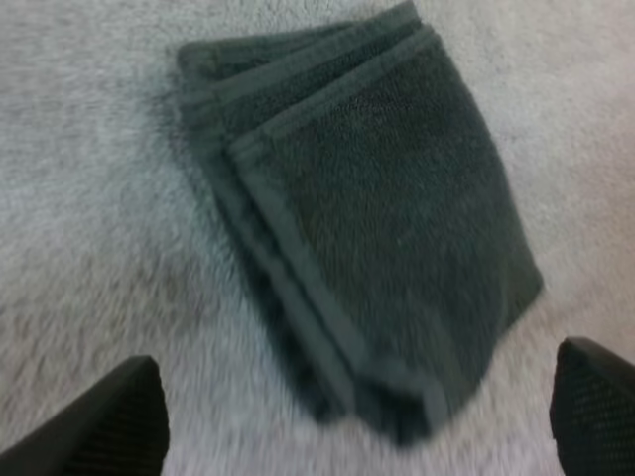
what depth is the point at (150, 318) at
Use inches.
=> 6.4
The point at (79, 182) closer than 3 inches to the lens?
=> No.
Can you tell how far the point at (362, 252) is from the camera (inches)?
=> 7.8
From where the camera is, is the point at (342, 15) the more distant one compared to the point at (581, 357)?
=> Yes.
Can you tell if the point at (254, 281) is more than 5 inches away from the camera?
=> Yes.
